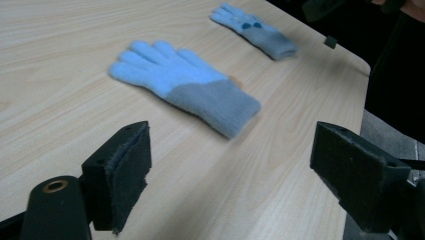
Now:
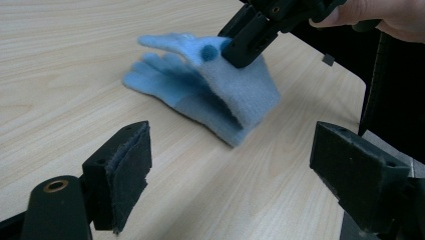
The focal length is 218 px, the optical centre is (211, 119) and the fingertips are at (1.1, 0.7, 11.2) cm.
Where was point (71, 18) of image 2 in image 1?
[52, 6]
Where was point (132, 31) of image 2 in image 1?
[119, 18]
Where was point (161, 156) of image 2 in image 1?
[152, 151]
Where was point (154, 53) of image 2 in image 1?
[143, 41]
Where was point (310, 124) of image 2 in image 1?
[311, 111]
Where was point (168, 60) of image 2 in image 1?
[158, 48]
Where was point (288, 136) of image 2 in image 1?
[288, 125]
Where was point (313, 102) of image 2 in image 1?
[314, 88]
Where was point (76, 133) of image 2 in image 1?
[59, 130]
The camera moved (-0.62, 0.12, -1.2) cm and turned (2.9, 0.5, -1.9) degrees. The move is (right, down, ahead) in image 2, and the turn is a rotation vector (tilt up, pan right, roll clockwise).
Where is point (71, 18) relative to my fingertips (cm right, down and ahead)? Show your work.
Match in image 1: (52, 6)
Lens distortion: small
With the camera's turn undone = (52, 6) rotated by (-2.9, -0.5, 1.9) degrees = (57, 14)
Shift in x = 57 − 71 = -14 px
Pixels from centre = 57 − 211 = -154 px
Depth = (focal length × move right − pixels from centre × move ahead) ÷ shift = (218 × (-0.62) − (-154) × (-1.2)) ÷ (-14) = (-135.16 − 184.8) ÷ (-14) = -319.96 ÷ (-14) = 22.9 cm
Right of the camera ≈ -14.9 cm
Down from the camera ≈ -10.8 cm
Offset = (right, down, depth) − fingertips = (-14.9, -10.8, 22.9) − (1.1, 0.7, 11.2) = (-16.0, -11.5, 11.7) cm
Is that point where the fingertips would close? no
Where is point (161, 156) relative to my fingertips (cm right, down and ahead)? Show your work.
Match in image 1: (152, 151)
Lens distortion: small
With the camera's turn undone = (152, 151) rotated by (-2.9, -0.5, 1.9) degrees = (148, 160)
Shift in x = 148 − 161 = -13 px
Pixels from centre = 148 − 211 = -63 px
Depth = (focal length × move right − pixels from centre × move ahead) ÷ shift = (218 × (-0.62) − (-63) × (-1.2)) ÷ (-13) = (-135.16 − 75.6) ÷ (-13) = -210.76 ÷ (-13) = 16.2 cm
Right of the camera = (x − centre x) × depth ÷ focal length = (161 − 211) × 16.2 ÷ 218 = -3.7 cm
Down from the camera = (y − centre y) × depth ÷ focal length = (156 − 119) × 16.2 ÷ 218 = 2.7 cm
Offset = (right, down, depth) − fingertips = (-3.7, 2.7, 16.2) − (1.1, 0.7, 11.2) = (-4.8, 2.0, 5.0) cm
Is that point where the fingertips would close? no
